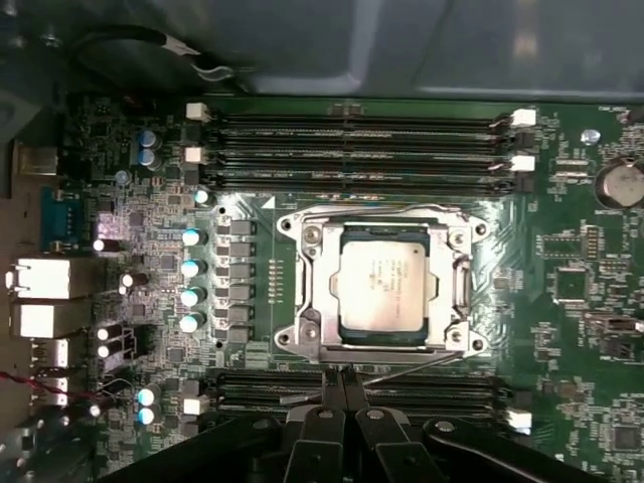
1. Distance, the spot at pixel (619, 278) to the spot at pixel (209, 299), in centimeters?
About 20.0 centimeters, straight-line.
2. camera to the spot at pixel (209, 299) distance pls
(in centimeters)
That's 19.6 centimeters.
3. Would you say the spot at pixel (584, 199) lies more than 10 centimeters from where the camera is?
yes
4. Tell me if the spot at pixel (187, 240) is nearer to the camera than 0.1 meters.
no
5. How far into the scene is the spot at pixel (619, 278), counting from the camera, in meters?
Roughly 0.192 meters from the viewpoint.
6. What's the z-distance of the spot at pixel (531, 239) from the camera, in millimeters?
It's about 192 millimeters away.
